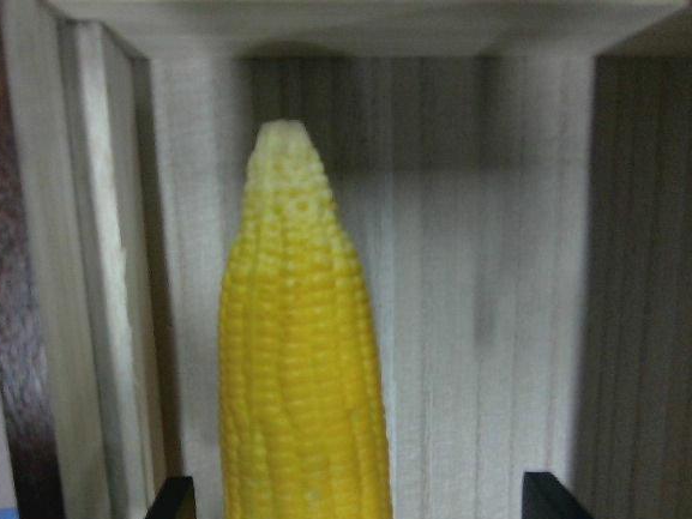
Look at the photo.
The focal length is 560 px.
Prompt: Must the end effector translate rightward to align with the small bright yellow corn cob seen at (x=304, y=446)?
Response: no

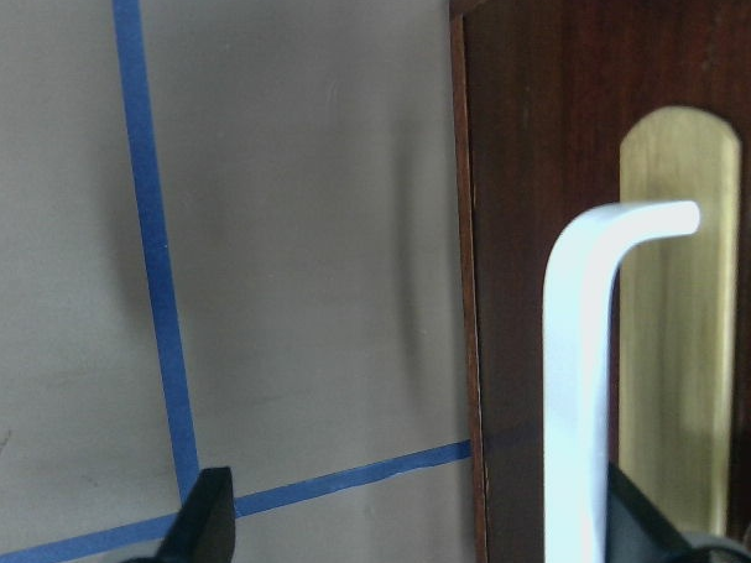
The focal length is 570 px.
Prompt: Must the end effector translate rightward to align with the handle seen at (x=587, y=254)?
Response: yes

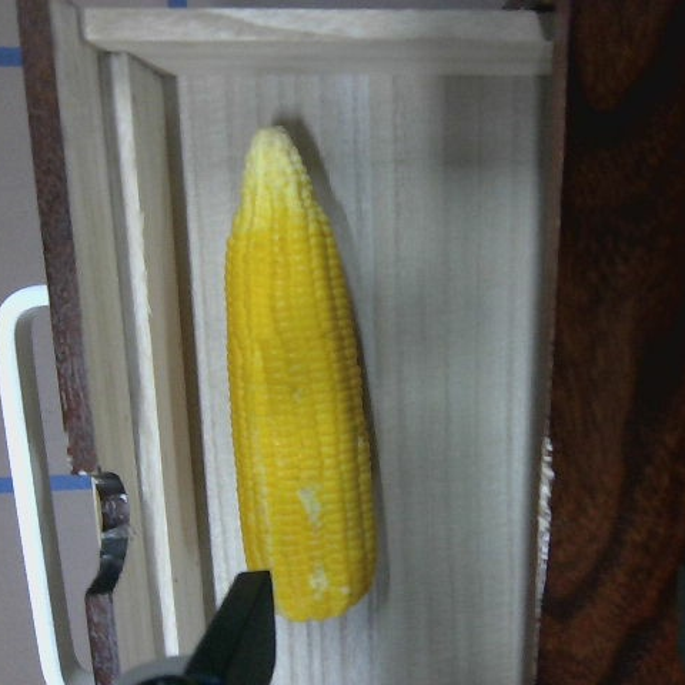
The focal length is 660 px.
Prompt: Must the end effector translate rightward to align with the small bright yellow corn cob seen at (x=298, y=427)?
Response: no

